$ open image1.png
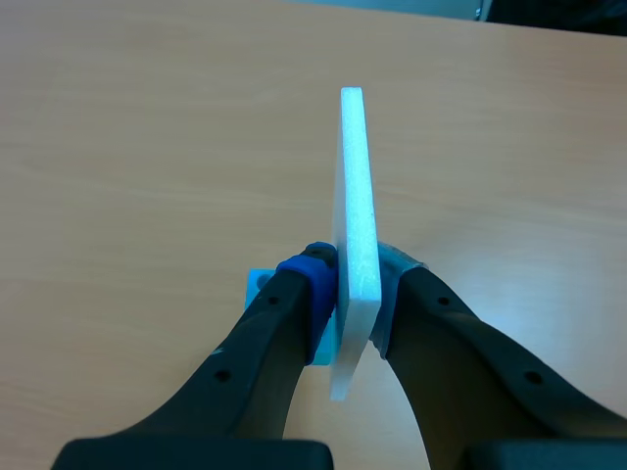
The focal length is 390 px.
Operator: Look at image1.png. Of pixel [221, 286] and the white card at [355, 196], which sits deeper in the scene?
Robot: pixel [221, 286]
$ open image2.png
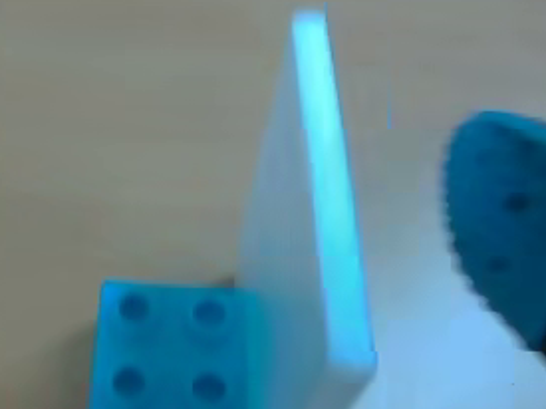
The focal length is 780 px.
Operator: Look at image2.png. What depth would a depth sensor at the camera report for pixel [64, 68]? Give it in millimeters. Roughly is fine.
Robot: 228
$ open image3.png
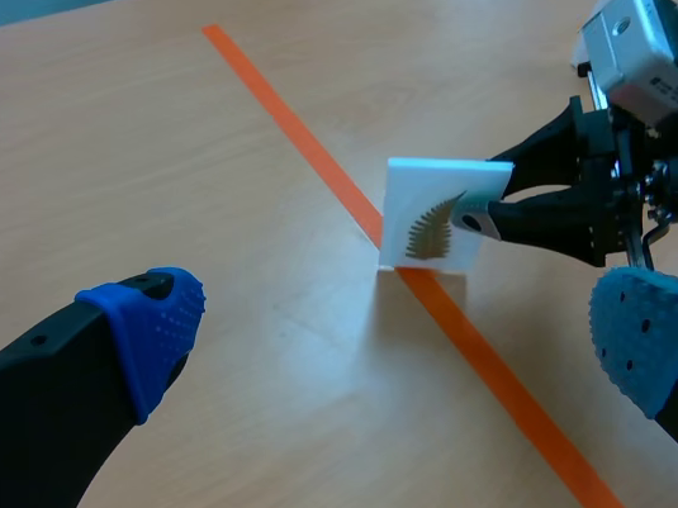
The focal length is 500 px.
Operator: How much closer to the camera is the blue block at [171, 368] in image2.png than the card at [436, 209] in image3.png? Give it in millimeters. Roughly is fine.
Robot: 125
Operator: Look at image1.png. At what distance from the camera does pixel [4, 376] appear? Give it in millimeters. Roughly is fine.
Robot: 161
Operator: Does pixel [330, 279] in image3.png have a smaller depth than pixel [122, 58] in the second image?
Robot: No.
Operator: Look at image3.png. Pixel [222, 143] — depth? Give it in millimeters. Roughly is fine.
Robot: 397
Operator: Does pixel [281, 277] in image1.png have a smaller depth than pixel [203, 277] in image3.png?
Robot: Yes.
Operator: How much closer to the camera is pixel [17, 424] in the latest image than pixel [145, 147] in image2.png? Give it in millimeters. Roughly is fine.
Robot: 151
